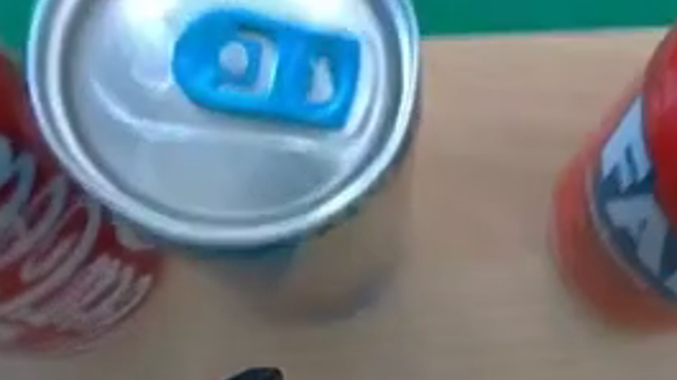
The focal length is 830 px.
(1) What distance separates the surface at [251, 49] from the camera, in m?
Solution: 0.122m
(2) What distance separates the surface at [213, 121] from the camera, in m?
Solution: 0.122m
(3) What distance separates the surface at [410, 317] from the camera, in m?
Solution: 0.257m
(4) What distance separates the surface at [325, 154] from the camera, in m?
Solution: 0.120m
(5) What distance separates the surface at [655, 195] from the camera, in m?
Solution: 0.148m
(6) What distance separates the surface at [129, 19] from the camera, in m?
Solution: 0.126m
(7) How far is the surface at [16, 154] from where the picture was taken, in m?
Solution: 0.153m
(8) Could you work out the distance between the surface at [129, 19] and the surface at [410, 317], in m?
Solution: 0.154m
